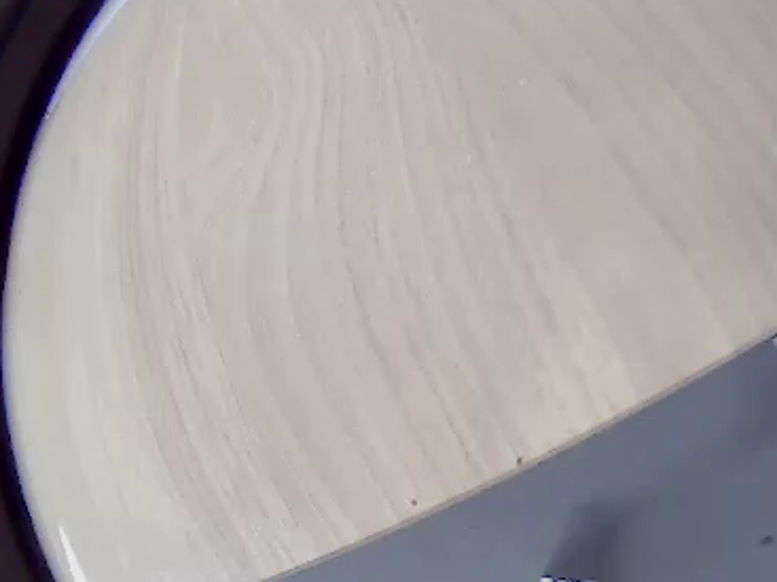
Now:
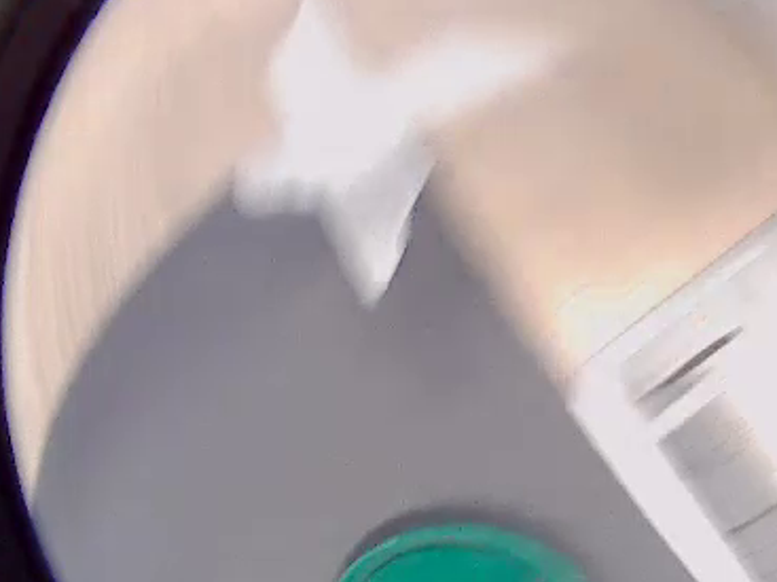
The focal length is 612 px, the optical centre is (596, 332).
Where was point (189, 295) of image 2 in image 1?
[704, 502]
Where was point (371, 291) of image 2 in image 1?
out of view
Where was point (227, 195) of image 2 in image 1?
out of view
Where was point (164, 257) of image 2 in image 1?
[643, 435]
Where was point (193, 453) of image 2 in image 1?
out of view
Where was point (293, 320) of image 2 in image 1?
out of view
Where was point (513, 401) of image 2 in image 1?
out of view
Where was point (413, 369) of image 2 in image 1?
out of view
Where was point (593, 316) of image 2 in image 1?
out of view
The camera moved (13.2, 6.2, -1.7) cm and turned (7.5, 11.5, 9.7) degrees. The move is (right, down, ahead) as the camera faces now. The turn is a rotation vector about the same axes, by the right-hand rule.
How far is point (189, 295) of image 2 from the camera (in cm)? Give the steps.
Same point in image 1: (704, 502)
Lens distortion: too large to triangulate
Depth by eye ≈ 13.8 cm
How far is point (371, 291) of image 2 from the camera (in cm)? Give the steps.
Same point in image 1: out of view, so can't triangulate
Depth by eye ≈ 15.6 cm
